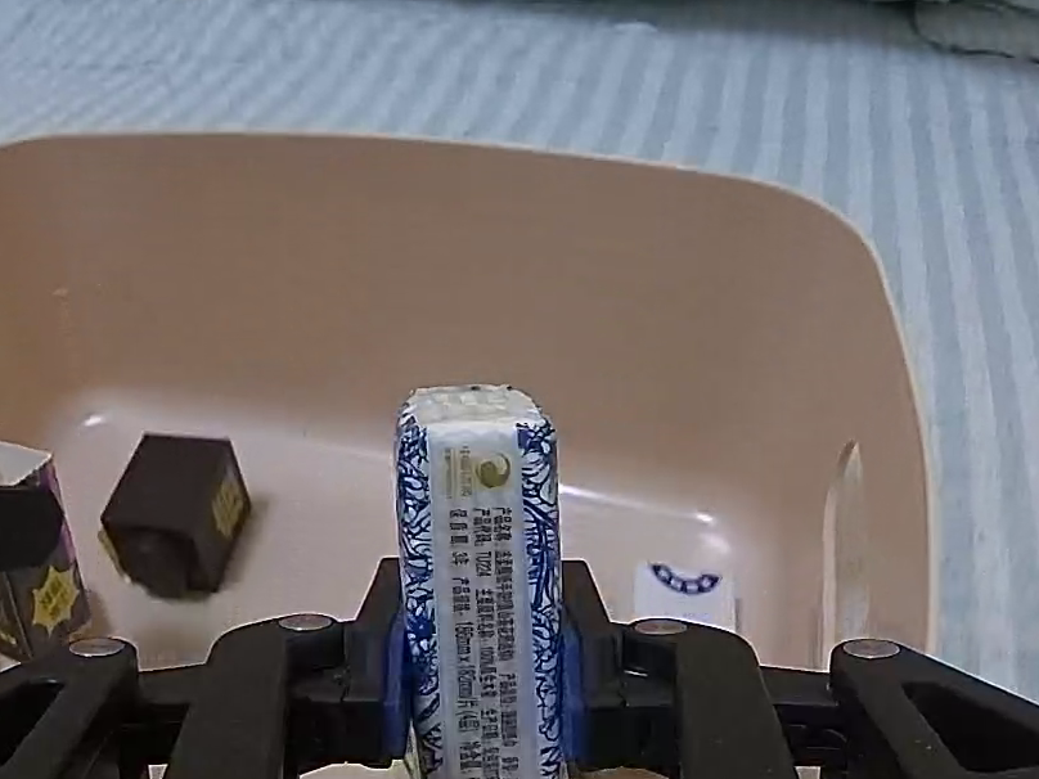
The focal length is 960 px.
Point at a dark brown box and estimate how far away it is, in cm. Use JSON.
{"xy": [178, 517], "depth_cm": 27.7}
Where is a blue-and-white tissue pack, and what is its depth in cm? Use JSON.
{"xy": [480, 594], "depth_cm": 10.6}
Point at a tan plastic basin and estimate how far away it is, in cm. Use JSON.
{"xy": [364, 234], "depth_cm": 28.8}
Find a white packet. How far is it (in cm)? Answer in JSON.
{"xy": [686, 588], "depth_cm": 27.1}
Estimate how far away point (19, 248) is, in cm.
31.1
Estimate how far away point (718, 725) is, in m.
0.08
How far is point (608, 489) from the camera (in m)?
0.31
